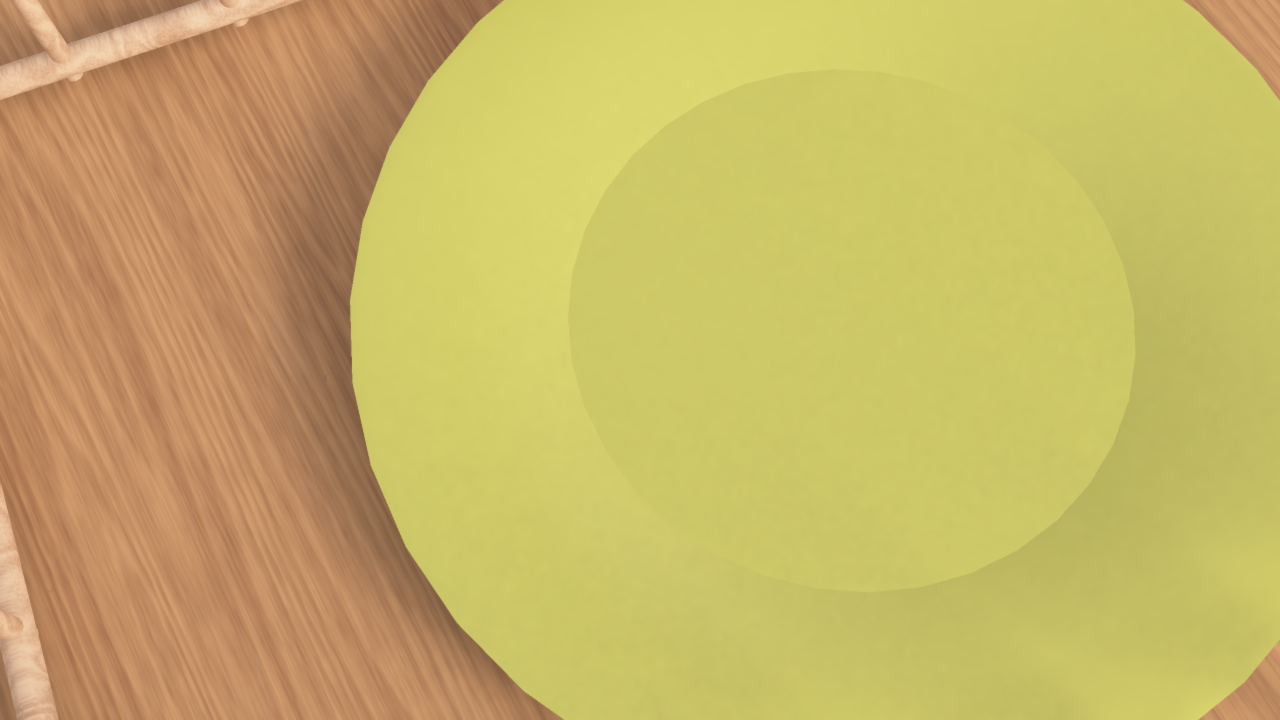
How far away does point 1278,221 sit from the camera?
14.00 inches

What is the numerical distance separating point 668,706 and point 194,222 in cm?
17.2

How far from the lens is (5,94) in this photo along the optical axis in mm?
382

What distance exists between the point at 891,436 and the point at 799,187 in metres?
0.069

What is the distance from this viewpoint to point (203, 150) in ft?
1.251

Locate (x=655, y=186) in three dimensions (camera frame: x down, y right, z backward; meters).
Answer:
(-0.044, 0.004, -0.372)

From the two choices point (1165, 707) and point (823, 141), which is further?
point (823, 141)

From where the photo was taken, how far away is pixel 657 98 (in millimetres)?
378

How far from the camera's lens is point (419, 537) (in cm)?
32.8

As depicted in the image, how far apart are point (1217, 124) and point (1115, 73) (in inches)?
1.10

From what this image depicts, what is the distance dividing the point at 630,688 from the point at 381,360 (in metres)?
0.095

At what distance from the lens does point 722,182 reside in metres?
0.372

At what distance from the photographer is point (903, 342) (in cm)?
35.6

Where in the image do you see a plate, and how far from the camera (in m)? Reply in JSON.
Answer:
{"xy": [836, 356], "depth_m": 0.355}

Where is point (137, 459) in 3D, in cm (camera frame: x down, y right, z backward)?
(2.4, -12.0, -35.1)

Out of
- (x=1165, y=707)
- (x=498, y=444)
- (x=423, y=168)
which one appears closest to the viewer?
(x=1165, y=707)

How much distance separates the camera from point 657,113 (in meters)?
0.378
